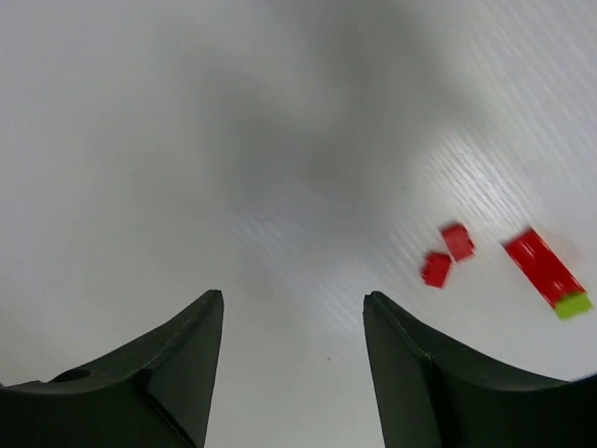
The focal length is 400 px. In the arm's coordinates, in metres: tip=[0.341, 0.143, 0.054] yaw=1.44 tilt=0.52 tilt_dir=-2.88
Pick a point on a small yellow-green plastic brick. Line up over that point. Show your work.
Small yellow-green plastic brick: pixel (578, 303)
Where the gripper would land: (320, 233)
Offset right in the image ≈ 0.128 m
Offset up in the image ≈ -0.025 m
Image right, in the arm's axes = (cos(yaw), sin(yaw)) = (cos(1.44), sin(1.44)) = (0.130, 0.991)
Image up, in the arm's axes = (-sin(yaw), cos(yaw)) = (-0.991, 0.130)
Move = offset right × image right + offset up × image up = 0.128 × (0.130, 0.991) + (-0.025) × (-0.991, 0.130) = (0.041, 0.124) m
New position = tip + move = (0.341, 0.143) + (0.041, 0.124) = (0.382, 0.267) m
Distance to move = √(0.041² + 0.124²) = 0.131 m
Lined up before moving (within 0.02 m)? 0.131 ≥ 0.02, so no
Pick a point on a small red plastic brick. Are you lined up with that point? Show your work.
Small red plastic brick: pixel (438, 265)
Where the gripper would land: (320, 233)
Offset right in the image ≈ 0.060 m
Offset up in the image ≈ -0.011 m
Image right, in the arm's axes = (cos(yaw), sin(yaw)) = (cos(1.44), sin(1.44)) = (0.130, 0.991)
Image up, in the arm's axes = (-sin(yaw), cos(yaw)) = (-0.991, 0.130)
Move = offset right × image right + offset up × image up = 0.060 × (0.130, 0.991) + (-0.011) × (-0.991, 0.130) = (0.019, 0.058) m
New position = tip + move = (0.341, 0.143) + (0.019, 0.058) = (0.360, 0.201) m
Distance to move = √(0.019² + 0.058²) = 0.061 m
Lined up (within 0.02 m)? 0.061 ≥ 0.02, so no
